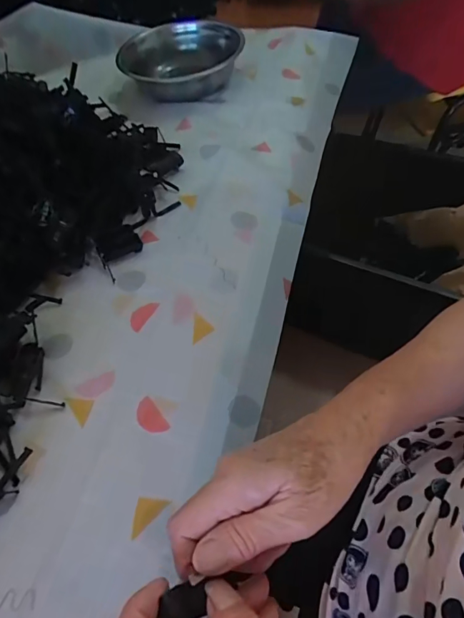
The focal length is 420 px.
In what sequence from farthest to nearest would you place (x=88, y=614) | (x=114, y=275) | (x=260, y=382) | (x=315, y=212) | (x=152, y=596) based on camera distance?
(x=315, y=212) → (x=114, y=275) → (x=260, y=382) → (x=88, y=614) → (x=152, y=596)

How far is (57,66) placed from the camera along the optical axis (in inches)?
31.56

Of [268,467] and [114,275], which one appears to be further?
[114,275]

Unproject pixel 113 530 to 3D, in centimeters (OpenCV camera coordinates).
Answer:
(-9.1, 17.0, 32.4)

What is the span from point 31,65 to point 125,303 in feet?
2.06

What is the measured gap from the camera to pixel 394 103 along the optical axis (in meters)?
1.06

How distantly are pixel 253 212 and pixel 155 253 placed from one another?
0.419 ft

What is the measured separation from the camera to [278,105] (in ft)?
2.13

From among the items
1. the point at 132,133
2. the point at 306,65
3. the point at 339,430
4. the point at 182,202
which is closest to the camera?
the point at 339,430

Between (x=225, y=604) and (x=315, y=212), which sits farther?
(x=315, y=212)

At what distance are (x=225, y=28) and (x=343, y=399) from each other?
688 mm

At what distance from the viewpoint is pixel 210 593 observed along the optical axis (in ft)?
0.71

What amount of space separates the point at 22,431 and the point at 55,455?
43 mm

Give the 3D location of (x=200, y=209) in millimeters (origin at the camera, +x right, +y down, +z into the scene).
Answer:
(-39, -123, 522)

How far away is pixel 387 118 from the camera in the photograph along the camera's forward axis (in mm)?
1096

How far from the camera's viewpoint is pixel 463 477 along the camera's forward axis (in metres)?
0.29

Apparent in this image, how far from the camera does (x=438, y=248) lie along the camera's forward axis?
103.2cm

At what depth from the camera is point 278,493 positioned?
0.743 feet

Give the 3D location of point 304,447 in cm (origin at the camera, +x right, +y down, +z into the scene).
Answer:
(4.1, 7.8, 23.7)

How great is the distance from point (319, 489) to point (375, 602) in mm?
136

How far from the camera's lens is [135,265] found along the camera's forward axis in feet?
1.59

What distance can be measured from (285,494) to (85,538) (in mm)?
188

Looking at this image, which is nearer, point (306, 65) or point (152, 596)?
point (152, 596)
